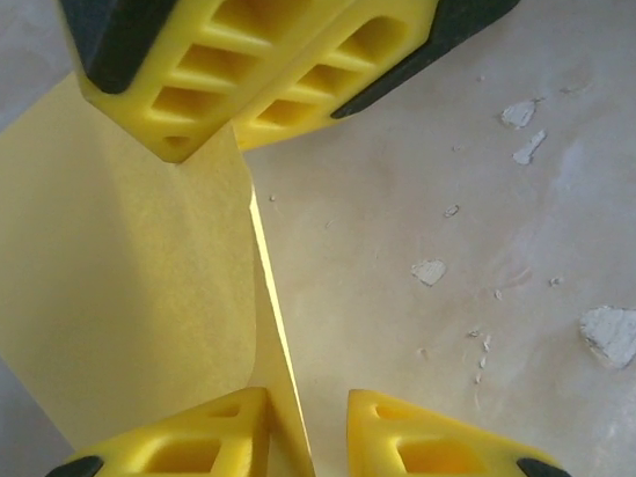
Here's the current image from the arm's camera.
distance from camera to the point at (306, 169), in cm? 12.5 centimeters.
distance from camera to the point at (411, 149), in cm? 12.1 centimeters.
distance from camera to the point at (499, 439), in cm? 7.1 centimeters.
distance from camera to the point at (591, 239), in cm? 10.9 centimeters.
distance from camera to the point at (51, 476), in cm? 5.9 centimeters.
distance from camera to the point at (111, 328), in cm? 12.0 centimeters.
Estimate how far the point at (411, 149) lies from the point at (499, 439) in the physical scene. [cm] 7.4 centimeters.
